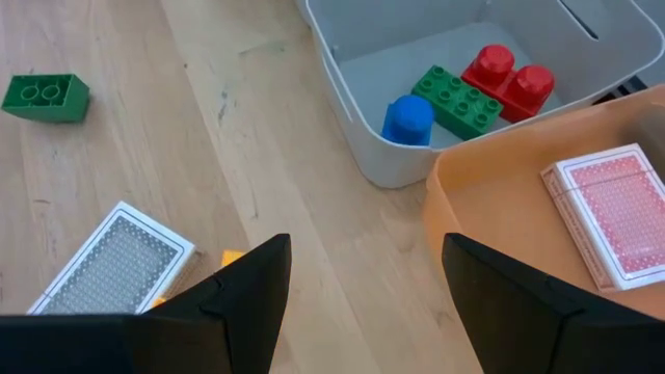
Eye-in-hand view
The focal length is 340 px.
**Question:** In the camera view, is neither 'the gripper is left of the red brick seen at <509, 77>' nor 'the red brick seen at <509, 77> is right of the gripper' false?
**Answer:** Yes.

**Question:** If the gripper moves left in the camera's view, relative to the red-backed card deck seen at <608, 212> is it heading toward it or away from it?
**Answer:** Away from it.

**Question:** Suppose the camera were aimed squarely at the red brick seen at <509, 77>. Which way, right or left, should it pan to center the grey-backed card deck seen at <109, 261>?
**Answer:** Left.

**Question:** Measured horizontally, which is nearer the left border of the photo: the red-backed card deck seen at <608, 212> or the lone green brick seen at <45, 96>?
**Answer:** The lone green brick.

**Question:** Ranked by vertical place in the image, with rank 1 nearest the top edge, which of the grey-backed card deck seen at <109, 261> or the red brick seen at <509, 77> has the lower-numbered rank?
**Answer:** The red brick.

